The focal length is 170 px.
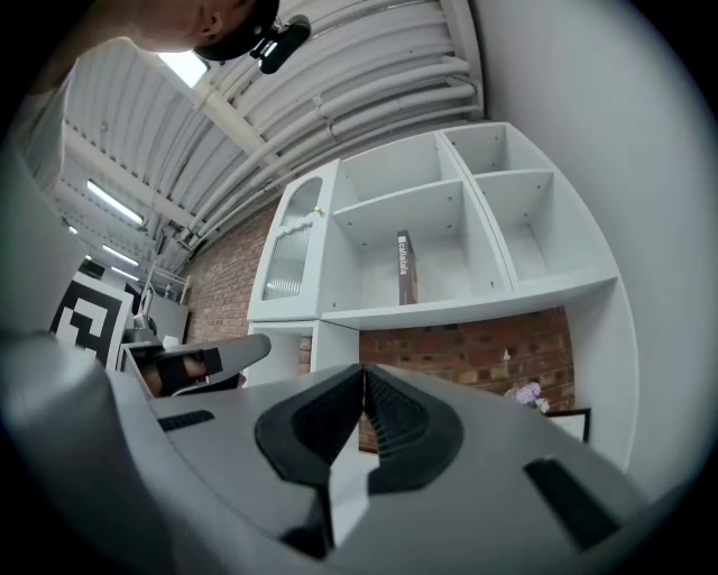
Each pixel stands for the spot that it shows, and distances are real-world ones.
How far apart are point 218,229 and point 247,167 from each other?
1271mm

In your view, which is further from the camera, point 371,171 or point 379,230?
point 371,171

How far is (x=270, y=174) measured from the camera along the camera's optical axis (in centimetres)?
121.6

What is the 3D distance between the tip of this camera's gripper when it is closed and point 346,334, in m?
0.391

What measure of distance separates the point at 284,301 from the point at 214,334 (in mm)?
1322

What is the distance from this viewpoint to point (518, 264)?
0.430 meters

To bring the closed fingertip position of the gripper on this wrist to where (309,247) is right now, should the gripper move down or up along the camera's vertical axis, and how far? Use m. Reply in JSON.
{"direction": "up", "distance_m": 0.156}

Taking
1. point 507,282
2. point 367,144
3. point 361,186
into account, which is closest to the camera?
point 507,282

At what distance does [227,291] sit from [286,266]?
1.241 m

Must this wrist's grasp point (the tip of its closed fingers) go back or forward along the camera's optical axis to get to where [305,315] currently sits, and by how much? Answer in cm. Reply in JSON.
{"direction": "forward", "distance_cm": 27.4}

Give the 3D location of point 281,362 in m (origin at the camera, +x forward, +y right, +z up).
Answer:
(0.547, -0.289, -0.281)

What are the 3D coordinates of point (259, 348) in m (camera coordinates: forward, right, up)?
(0.145, -0.099, -0.063)

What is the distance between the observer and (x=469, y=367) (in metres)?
0.448

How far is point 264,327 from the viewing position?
1.467ft

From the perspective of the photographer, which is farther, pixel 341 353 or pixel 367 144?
pixel 367 144

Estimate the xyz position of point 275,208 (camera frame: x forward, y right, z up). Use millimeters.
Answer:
(1412, -803, 712)

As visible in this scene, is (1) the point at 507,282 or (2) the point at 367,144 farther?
(2) the point at 367,144

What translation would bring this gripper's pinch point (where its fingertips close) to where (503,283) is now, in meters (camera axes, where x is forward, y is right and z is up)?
(0.148, 0.264, 0.054)

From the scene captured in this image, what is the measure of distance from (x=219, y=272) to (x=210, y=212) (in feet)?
2.851

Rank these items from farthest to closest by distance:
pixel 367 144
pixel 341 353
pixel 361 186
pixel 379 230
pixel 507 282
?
pixel 367 144
pixel 361 186
pixel 379 230
pixel 341 353
pixel 507 282

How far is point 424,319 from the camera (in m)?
0.399

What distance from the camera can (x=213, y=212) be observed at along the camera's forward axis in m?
1.632

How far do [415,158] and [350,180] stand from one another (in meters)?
0.289

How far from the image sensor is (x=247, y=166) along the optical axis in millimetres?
1109

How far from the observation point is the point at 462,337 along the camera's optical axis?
0.489m

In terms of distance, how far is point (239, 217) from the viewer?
172.8 centimetres

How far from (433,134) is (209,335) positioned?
2.059 m
